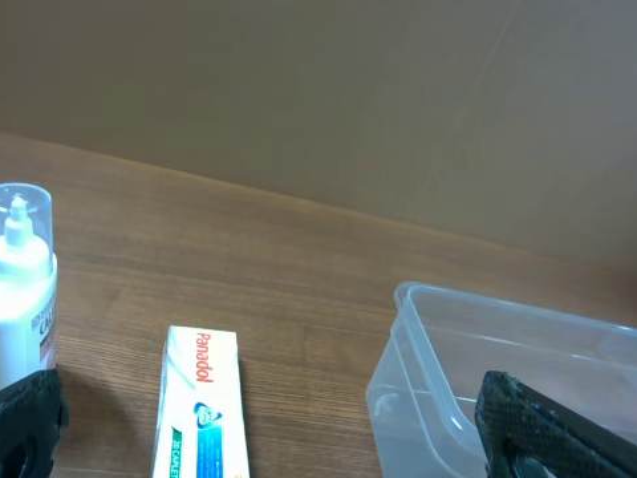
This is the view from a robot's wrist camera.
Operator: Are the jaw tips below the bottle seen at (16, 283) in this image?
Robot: Yes.
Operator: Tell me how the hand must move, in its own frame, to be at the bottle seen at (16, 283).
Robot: Left: 11.8 centimetres, down: 3.3 centimetres and forward: 9.8 centimetres.
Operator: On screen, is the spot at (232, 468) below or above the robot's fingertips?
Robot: Below.
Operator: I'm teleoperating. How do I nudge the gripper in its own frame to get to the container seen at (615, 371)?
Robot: Right: 26.8 centimetres, down: 16.7 centimetres and forward: 18.5 centimetres.
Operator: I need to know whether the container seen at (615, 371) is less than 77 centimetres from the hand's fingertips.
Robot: Yes.
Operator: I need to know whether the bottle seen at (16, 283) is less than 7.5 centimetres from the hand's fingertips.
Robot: No.
